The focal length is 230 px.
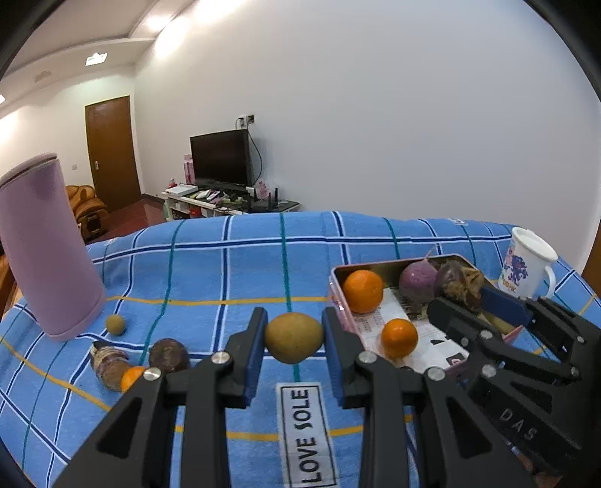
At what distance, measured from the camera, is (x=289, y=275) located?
284 mm

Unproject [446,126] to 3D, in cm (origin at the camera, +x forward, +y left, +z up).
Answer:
(82.9, -76.8, 65.8)

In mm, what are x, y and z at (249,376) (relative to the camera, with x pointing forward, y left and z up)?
(73, 16, -42)

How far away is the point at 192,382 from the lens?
0.206 feet

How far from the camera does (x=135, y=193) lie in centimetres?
337.4

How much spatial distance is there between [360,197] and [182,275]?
1235mm

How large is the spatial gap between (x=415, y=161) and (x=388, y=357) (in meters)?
1.17

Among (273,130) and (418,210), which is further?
(273,130)

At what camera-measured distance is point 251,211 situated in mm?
1434

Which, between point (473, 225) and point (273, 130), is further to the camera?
point (273, 130)

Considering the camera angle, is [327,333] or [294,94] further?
[294,94]

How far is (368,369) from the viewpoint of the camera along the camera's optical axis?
71mm

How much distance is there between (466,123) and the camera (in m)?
0.75

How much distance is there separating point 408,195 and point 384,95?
0.58m

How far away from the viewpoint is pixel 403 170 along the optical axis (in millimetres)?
1086

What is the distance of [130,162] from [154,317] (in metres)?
4.34

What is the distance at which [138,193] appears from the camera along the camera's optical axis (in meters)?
3.43
